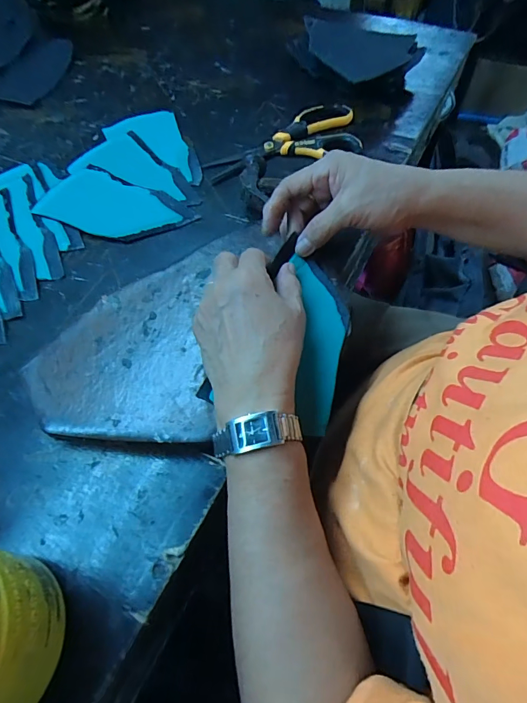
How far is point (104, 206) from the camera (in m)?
0.453
